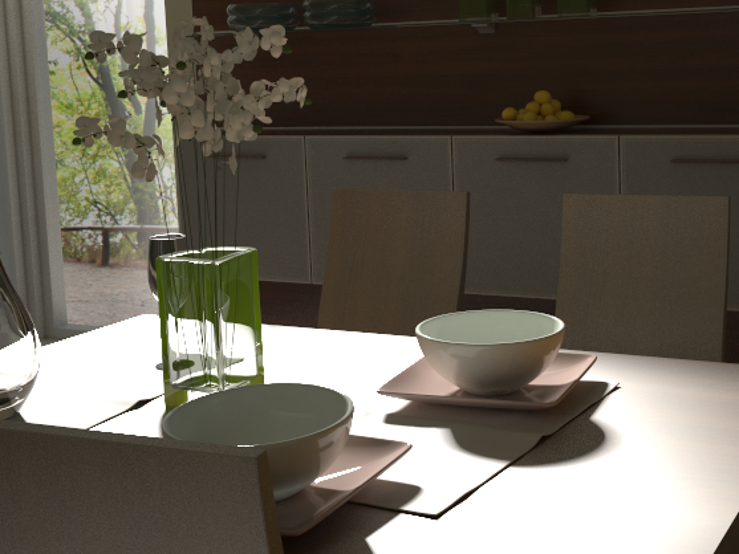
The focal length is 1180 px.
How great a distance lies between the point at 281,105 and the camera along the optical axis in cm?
486

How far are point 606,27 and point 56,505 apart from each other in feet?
11.3

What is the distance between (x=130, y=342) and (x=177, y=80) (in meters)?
0.81

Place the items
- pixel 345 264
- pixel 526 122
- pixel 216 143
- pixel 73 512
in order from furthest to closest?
pixel 526 122 > pixel 345 264 > pixel 216 143 > pixel 73 512

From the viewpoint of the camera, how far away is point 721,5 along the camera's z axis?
154 inches

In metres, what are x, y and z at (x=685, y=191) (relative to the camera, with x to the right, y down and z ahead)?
(1.02, -0.28, 3.74)

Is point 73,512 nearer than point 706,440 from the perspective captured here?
Yes

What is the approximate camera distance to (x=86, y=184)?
569 centimetres

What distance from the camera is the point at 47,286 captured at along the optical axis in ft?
19.4

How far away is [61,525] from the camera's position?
107 centimetres

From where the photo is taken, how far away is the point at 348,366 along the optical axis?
208 cm

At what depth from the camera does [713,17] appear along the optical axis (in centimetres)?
392

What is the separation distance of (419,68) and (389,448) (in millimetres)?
3159

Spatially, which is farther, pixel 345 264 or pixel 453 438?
pixel 345 264

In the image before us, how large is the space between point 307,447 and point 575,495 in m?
0.33

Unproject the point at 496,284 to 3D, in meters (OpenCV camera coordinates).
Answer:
(0.45, 0.03, 4.14)

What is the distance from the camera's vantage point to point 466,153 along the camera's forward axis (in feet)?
13.5

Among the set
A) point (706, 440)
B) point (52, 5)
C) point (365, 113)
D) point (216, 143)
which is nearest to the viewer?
point (706, 440)

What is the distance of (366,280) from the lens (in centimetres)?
272

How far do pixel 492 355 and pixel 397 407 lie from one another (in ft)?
0.59

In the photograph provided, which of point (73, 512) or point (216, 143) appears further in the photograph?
point (216, 143)

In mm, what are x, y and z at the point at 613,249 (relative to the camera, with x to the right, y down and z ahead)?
(514, -57, 2454)

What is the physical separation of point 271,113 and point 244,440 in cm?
347
